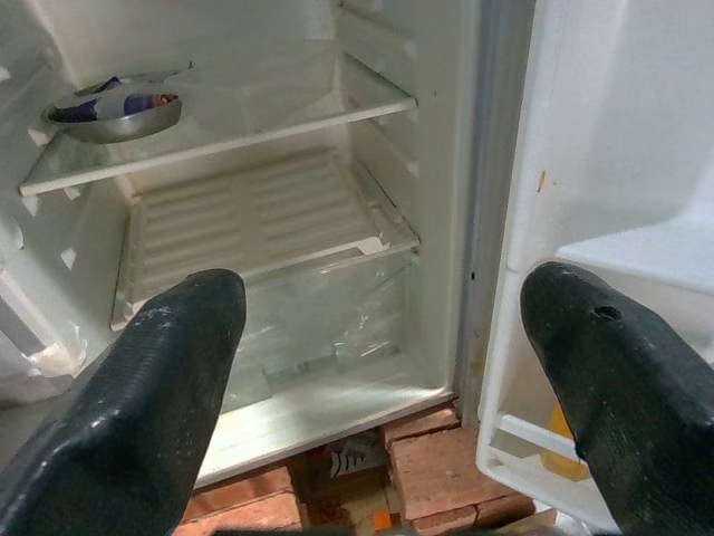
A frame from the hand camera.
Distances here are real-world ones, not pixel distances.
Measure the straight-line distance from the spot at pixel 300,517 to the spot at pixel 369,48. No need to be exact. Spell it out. Six hundred thirty-six millimetres
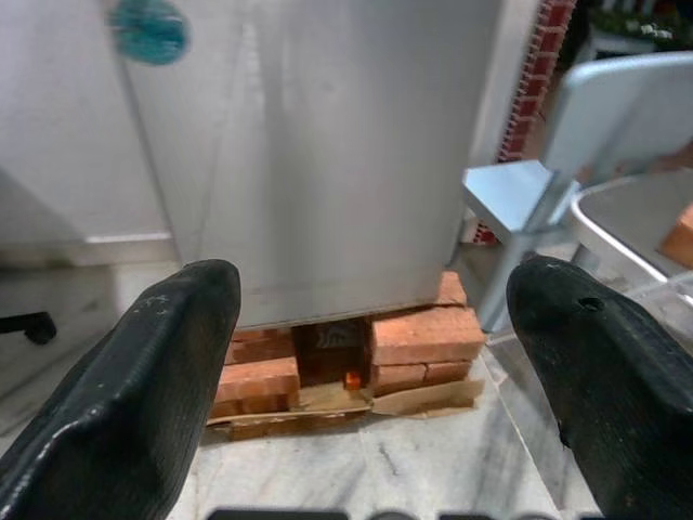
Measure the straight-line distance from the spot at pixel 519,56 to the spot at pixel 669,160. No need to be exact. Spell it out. Three hundred eighty-seven millimetres
